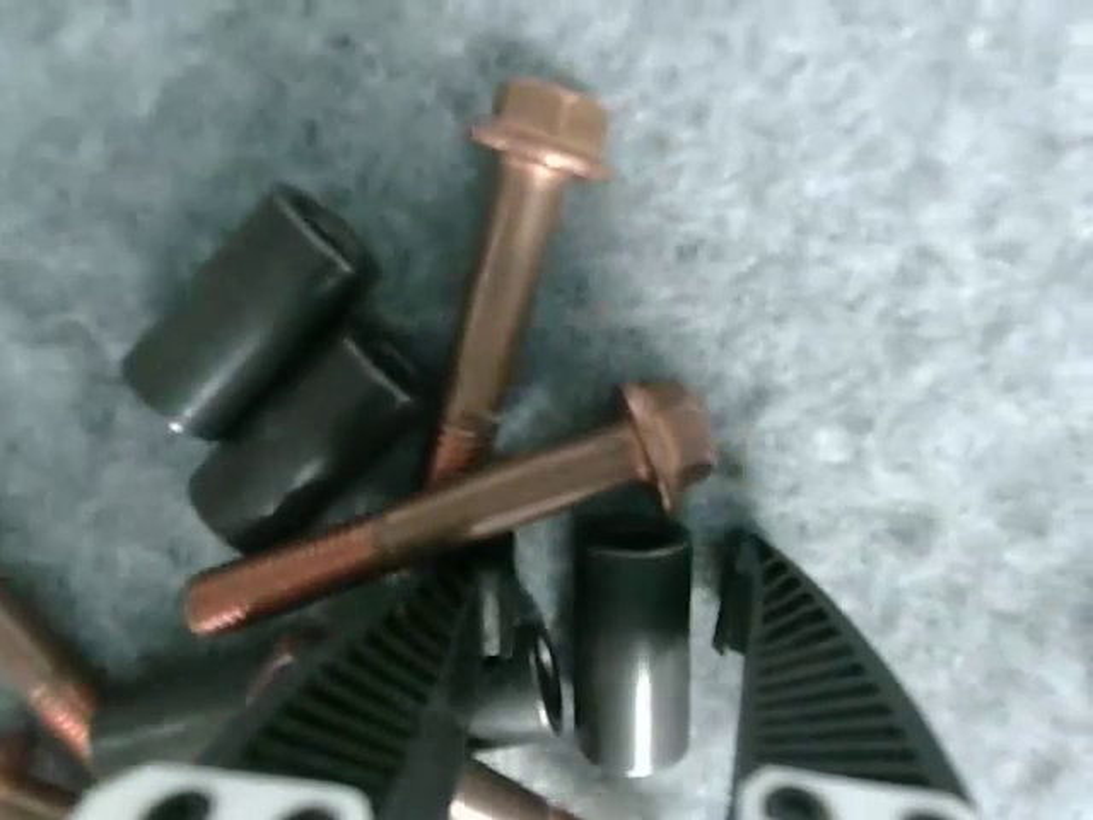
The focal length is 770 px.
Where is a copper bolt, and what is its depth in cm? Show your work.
Pixel: (661, 445)
Edge pixels: (236, 560), (709, 430)
Size in pixels = √((709 - 236)² + (560 - 430)²) = 491 px
True size ≈ 6.7 cm
Depth = focal length · true size / size in pixels = 770 · 6.7 / 491 = 10.5 cm
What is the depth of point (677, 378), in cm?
10.7
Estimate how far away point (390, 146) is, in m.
0.102
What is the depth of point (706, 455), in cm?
10.1
